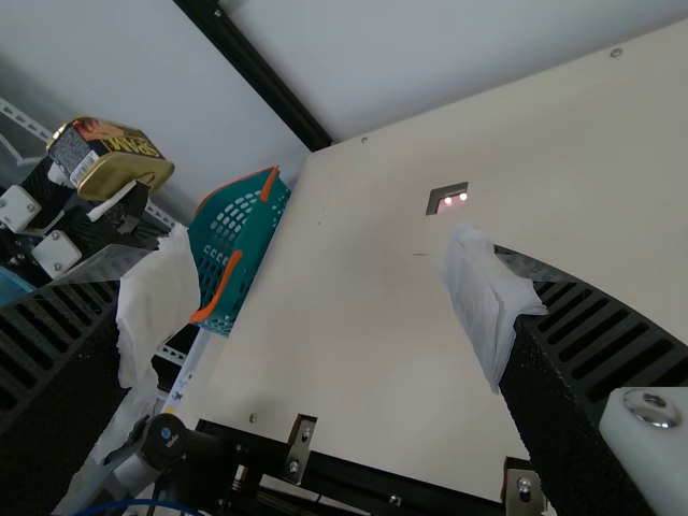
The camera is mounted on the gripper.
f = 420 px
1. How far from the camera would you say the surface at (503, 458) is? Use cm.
Roughly 39.5 cm.
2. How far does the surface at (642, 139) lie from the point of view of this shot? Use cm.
I'd say 48.3 cm.
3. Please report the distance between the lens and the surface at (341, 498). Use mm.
Estimated at 481 mm.
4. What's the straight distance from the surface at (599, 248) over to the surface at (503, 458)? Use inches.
approx 9.4 in
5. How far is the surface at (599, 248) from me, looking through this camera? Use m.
0.447 m or so.
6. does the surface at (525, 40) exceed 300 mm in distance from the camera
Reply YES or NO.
YES.
